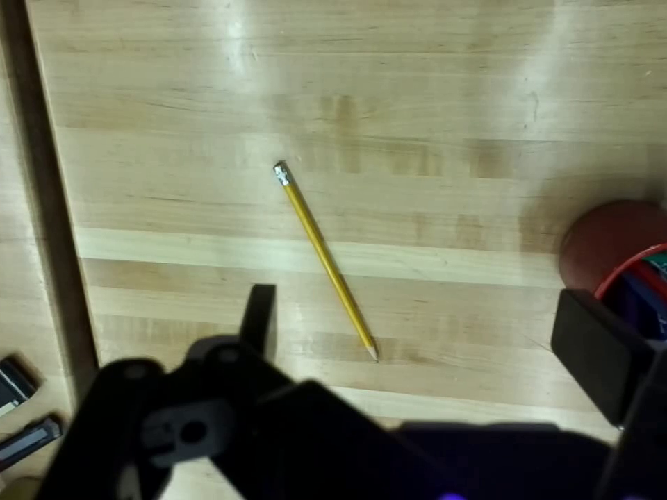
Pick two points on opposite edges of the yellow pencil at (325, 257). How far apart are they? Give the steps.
True span ≈ 17.5 cm
Edges: (277, 162), (378, 359)
Span in pixels = √((378 - 277)² + (359 - 162)²) = 221 px
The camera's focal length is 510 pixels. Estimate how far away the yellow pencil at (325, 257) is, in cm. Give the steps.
Depth = focal length · true span / span in pixels = 510 · 17.5 / 221 = 40.4 cm
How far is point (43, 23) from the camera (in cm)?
34.5
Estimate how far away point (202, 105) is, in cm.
35.2
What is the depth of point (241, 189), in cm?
37.2
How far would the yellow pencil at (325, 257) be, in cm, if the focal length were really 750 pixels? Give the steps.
Depth = focal length · true span / span in pixels = 750 · 17.5 / 221 = 59.4 cm
